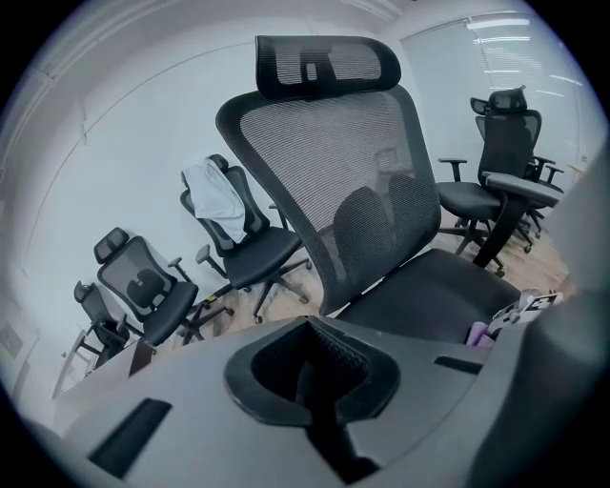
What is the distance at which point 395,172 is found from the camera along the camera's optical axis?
0.294 metres

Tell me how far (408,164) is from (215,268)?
40.19 inches

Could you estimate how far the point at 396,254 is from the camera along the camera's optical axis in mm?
352

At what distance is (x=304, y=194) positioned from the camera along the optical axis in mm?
255

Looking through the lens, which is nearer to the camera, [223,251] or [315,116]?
[315,116]

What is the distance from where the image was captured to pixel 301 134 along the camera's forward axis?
0.238m

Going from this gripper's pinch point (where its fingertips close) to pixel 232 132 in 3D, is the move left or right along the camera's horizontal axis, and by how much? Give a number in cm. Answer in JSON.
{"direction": "left", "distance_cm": 13.9}

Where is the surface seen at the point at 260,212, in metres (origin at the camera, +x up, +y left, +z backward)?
(0.277, 0.361, -1.117)

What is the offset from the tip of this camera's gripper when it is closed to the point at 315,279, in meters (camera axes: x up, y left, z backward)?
(-0.217, -0.069, -1.036)

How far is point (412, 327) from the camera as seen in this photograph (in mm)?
281

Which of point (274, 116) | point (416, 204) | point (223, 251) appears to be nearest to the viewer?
point (274, 116)

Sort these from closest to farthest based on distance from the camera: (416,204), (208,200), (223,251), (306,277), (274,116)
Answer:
(274,116) < (416,204) < (208,200) < (223,251) < (306,277)

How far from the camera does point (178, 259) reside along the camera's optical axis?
2.667 feet

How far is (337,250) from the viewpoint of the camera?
28.7cm

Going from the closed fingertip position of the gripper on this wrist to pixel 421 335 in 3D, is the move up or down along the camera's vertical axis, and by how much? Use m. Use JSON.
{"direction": "down", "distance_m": 0.157}

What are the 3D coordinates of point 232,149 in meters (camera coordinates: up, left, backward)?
(0.169, 0.127, -0.207)

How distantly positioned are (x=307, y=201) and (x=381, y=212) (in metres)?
0.177

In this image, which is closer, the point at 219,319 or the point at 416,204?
the point at 416,204

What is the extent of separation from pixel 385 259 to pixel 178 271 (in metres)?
1.295

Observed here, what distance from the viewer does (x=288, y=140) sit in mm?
235

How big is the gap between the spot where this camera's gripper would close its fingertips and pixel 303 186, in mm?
217

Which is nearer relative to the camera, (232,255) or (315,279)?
(232,255)

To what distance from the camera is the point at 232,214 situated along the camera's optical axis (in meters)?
0.955

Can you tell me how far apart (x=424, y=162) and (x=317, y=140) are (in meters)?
0.317

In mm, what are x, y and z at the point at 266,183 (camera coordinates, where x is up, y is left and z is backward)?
(107, 67, -230)

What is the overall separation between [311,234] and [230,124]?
25.7 cm

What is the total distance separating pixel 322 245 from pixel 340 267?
64mm
